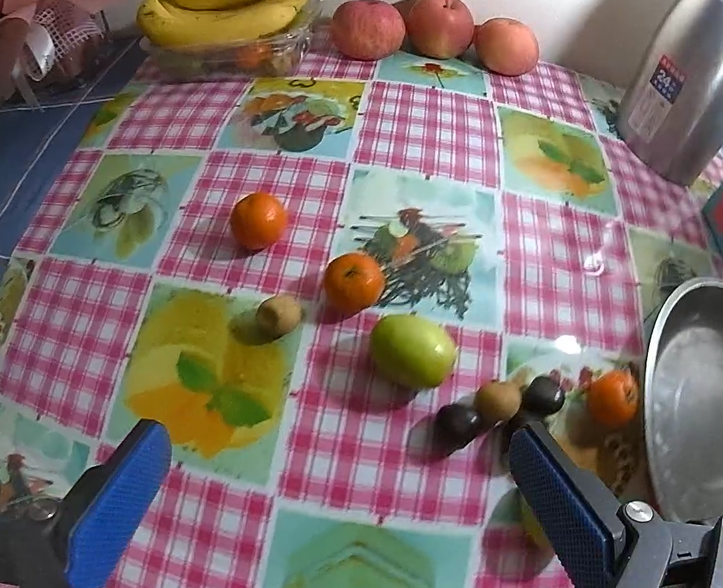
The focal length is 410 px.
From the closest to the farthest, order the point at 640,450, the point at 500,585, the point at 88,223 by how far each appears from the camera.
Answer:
the point at 500,585, the point at 640,450, the point at 88,223

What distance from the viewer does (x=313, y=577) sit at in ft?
0.61

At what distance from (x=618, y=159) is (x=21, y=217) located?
1.988ft

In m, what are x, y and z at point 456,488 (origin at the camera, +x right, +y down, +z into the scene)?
(0.057, 0.113, 0.216)

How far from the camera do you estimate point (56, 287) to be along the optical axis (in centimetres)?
26.3

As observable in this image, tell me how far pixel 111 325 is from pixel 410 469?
0.22 meters

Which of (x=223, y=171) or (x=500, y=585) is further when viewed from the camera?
(x=223, y=171)

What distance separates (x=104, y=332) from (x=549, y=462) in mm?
283

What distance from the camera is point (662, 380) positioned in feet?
0.81

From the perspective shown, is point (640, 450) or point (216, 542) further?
point (640, 450)

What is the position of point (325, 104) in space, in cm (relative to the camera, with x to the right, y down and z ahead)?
(-3.1, -17.8, 35.2)

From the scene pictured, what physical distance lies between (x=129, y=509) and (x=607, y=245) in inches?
14.04

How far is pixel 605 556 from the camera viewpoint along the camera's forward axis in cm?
5.7

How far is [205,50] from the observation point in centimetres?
34.0

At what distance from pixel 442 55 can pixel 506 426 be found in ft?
1.26

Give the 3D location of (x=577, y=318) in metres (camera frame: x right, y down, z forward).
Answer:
(0.158, 0.017, 0.268)

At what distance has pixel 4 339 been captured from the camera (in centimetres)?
24.0

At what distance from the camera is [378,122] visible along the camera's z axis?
34.2 centimetres

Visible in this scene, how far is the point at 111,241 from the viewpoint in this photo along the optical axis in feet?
0.93

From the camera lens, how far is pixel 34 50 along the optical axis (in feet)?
0.89

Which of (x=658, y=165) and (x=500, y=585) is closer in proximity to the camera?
(x=500, y=585)

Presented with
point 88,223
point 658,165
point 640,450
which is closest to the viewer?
point 640,450

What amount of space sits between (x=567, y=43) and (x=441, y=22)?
0.18 metres
